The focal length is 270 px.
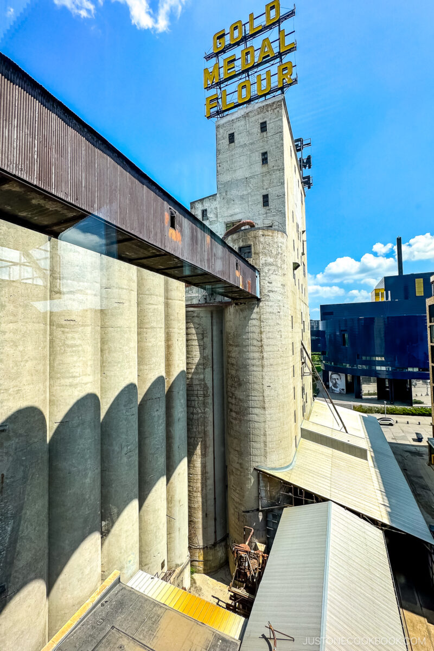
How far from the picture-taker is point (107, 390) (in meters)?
11.6

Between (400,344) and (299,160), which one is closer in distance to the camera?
(299,160)

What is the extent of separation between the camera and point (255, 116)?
23125 millimetres

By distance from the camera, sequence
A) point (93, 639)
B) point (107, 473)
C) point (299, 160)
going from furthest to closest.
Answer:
point (299, 160) > point (107, 473) > point (93, 639)

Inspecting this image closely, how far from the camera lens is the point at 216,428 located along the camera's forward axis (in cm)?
1922

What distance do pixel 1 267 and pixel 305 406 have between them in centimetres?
2694

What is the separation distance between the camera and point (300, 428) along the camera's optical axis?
22.7m

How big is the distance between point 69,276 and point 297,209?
26165 mm

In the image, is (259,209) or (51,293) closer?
(51,293)

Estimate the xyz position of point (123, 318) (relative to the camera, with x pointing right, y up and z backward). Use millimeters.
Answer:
(-4144, 326, -12133)

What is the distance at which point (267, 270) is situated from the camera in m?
17.7

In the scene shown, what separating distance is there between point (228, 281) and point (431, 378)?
31394 mm

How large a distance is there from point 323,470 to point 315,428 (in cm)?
618

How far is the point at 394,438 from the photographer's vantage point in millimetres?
34656

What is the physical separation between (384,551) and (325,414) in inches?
773

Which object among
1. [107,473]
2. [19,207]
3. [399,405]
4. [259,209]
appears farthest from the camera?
[399,405]

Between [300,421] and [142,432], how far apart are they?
48.4 feet

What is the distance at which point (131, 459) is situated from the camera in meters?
12.1

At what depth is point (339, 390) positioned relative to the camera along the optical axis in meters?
60.6

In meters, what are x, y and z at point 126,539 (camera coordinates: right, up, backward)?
(-3.91, -9.26, -11.78)

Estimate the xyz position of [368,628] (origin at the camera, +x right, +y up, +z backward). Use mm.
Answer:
(4862, -9715, -8734)

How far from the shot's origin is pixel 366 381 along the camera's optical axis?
260 ft

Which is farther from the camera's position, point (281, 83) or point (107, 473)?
point (281, 83)
